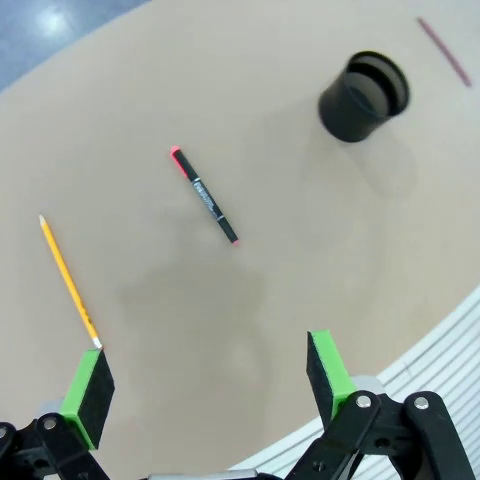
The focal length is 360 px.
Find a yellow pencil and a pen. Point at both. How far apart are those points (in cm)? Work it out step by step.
Yellow pencil: at (58, 259), depth ~ 42.0 cm
Pen: at (178, 157), depth ~ 42.1 cm
Difference across the image ~ 19.1 cm
Depth difference = 42.1 - 42.0 = 0.1 cm
Distance = sqrt(difference across the image**2 + depth difference**2) = sqrt(19.1**2 + 0.1**2) = 19.1 cm
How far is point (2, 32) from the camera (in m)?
1.36
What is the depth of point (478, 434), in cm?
56.5
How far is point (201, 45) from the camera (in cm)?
43.0
